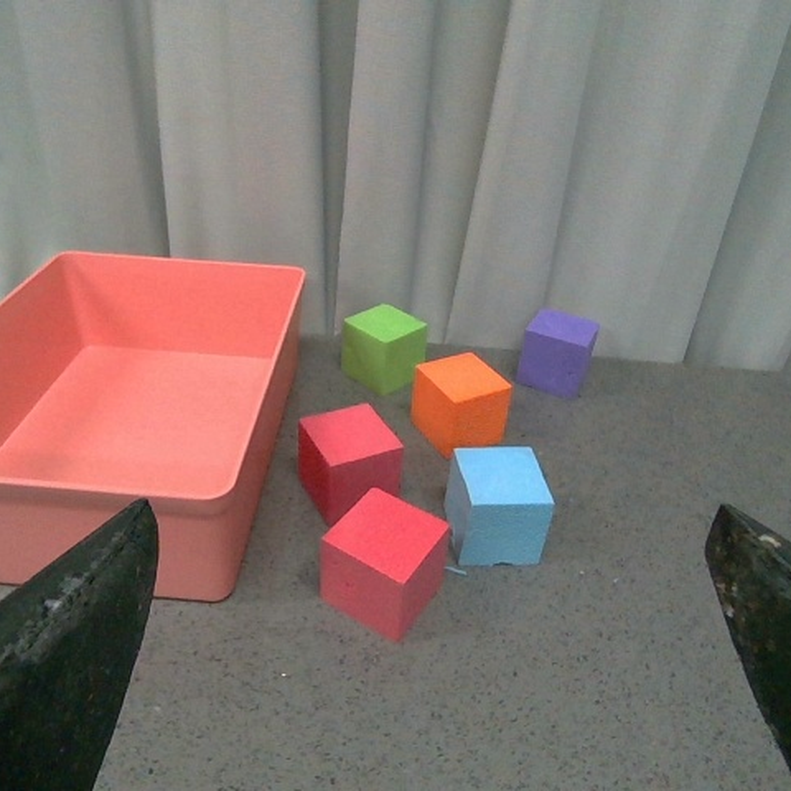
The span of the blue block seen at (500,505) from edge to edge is 8 centimeters.
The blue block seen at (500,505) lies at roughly 43 centimeters from the camera.
